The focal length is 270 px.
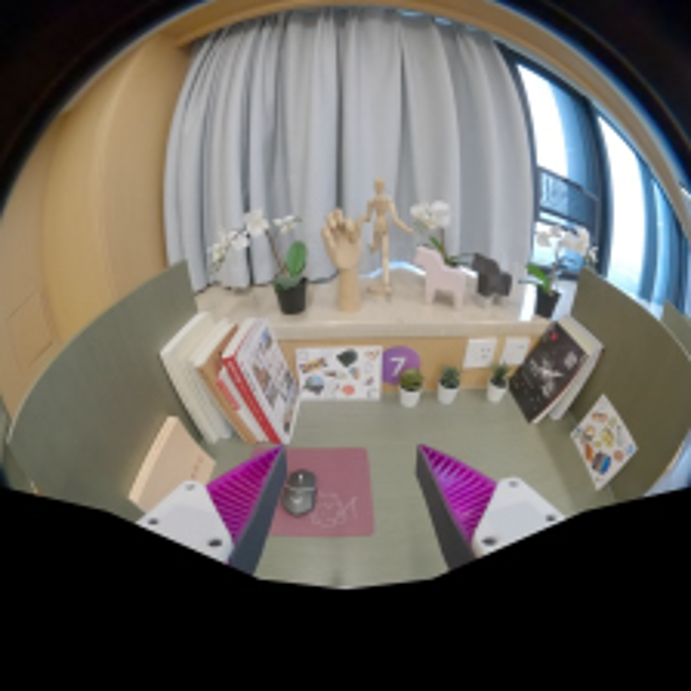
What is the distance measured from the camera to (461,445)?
0.56 meters

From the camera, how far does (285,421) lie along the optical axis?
59.1 centimetres

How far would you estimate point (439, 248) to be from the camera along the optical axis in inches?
30.65

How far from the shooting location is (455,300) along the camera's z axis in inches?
25.86

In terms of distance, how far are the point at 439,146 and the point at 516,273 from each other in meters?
0.58

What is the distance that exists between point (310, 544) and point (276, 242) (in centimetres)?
86.9

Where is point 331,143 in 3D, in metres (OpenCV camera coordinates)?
(-0.046, -0.645, 0.687)

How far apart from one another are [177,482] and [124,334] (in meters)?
0.30

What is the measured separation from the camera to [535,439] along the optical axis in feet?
1.73

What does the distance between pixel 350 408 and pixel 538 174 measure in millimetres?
1280

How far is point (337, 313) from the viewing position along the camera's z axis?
676 millimetres

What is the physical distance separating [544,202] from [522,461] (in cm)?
118.9

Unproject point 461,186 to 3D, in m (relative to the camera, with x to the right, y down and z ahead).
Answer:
(0.409, -0.561, 0.774)

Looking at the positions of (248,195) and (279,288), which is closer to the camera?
(279,288)

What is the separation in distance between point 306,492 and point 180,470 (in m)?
0.26

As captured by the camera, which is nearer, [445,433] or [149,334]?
[149,334]

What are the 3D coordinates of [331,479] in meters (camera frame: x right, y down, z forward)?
(-0.029, 0.276, 0.505)

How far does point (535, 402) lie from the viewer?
1.909 ft

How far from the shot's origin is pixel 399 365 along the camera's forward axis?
68.4 centimetres

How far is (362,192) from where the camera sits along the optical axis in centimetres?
79.3

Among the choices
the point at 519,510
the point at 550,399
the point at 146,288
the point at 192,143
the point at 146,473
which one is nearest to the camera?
the point at 519,510

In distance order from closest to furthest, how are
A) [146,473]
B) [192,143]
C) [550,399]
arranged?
[146,473] → [550,399] → [192,143]
